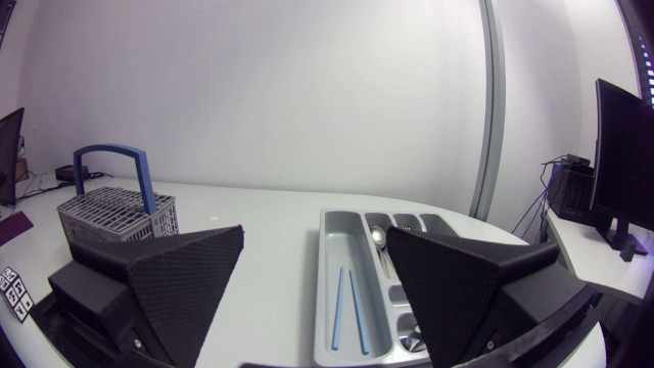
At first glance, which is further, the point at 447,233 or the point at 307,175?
the point at 307,175

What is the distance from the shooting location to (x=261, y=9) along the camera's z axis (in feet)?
2.156

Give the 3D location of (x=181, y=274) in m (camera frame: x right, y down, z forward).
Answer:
(-0.039, 0.029, 0.054)

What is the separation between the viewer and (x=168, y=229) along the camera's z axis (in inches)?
12.17

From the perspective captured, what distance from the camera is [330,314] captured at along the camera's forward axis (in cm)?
27.1

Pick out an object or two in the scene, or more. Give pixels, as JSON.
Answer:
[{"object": "tray", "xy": [326, 267]}, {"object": "spoon", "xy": [380, 240]}]

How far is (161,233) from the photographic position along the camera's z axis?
288 mm

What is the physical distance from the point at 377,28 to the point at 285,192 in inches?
26.43

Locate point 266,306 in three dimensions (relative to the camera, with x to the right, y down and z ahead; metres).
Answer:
(-0.072, 0.187, 0.281)

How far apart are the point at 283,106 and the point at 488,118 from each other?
2.199 ft

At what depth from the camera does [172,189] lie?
0.714 metres

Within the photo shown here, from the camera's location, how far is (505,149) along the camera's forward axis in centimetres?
78.9

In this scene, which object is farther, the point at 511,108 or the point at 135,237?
the point at 511,108

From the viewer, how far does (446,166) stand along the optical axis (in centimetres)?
81.7

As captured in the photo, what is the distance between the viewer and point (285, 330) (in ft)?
0.790

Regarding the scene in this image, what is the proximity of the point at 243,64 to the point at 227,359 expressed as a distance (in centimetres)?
79.7

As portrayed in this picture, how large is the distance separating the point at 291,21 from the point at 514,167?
3.737 ft
